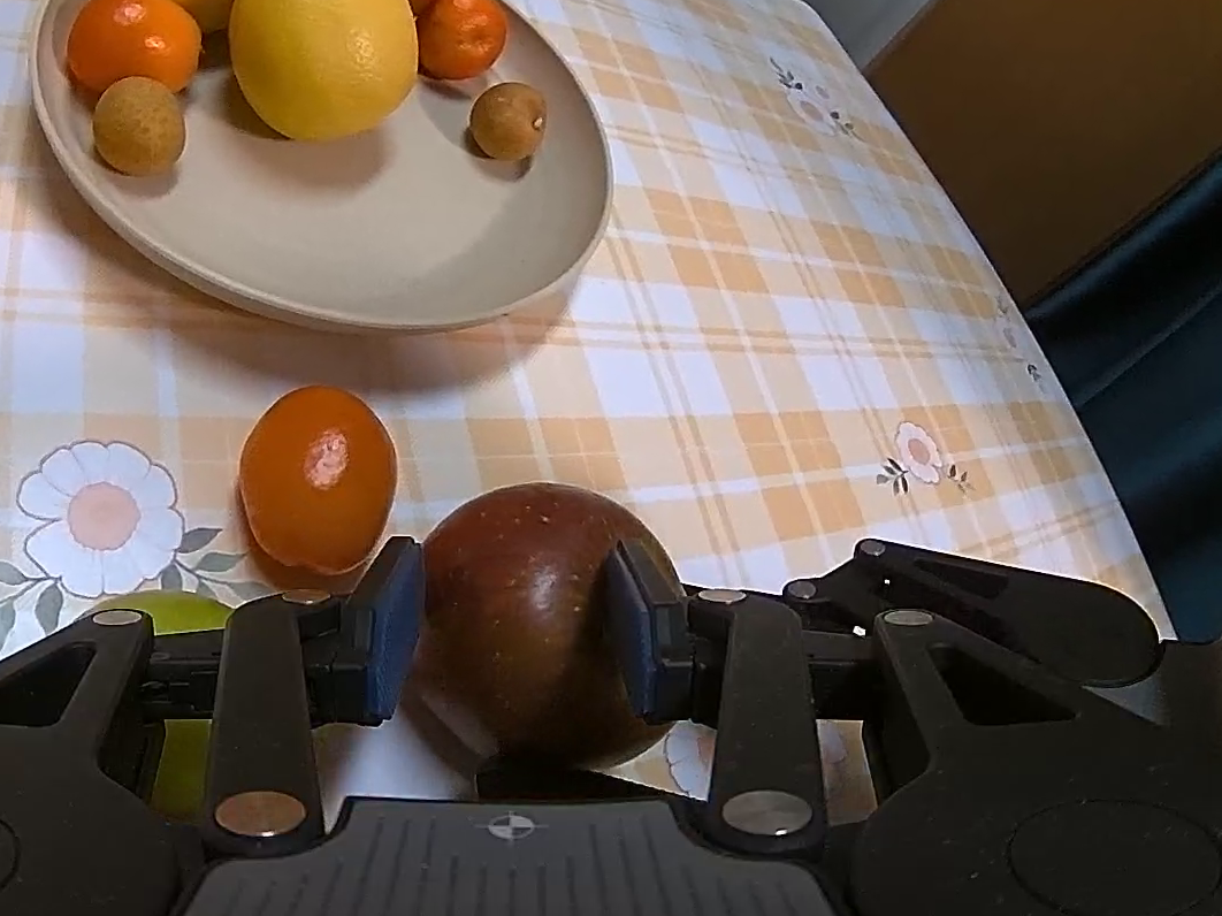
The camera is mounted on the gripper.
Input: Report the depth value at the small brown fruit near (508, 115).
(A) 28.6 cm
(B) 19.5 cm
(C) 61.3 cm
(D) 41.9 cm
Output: A
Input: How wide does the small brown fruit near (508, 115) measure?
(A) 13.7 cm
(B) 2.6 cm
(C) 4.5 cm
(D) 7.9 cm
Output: B
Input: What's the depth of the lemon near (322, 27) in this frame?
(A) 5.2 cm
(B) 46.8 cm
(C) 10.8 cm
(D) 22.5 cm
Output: D
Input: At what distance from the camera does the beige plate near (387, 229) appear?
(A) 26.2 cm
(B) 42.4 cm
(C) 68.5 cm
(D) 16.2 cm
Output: A
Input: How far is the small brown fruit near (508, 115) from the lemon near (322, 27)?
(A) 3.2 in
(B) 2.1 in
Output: A
